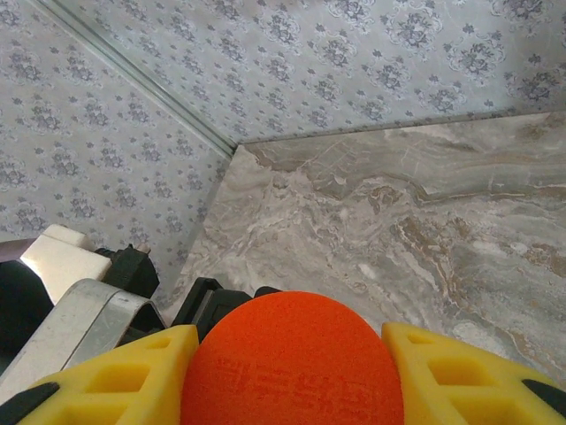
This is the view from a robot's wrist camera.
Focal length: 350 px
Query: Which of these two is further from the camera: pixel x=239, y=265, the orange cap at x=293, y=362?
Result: pixel x=239, y=265
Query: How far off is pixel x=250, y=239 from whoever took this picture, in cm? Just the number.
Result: 67.8
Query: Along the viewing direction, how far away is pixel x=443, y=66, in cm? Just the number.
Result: 45.8
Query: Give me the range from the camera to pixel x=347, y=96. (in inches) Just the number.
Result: 22.8
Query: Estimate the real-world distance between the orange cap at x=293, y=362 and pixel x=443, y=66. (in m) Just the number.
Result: 0.493
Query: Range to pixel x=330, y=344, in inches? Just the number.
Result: 3.1
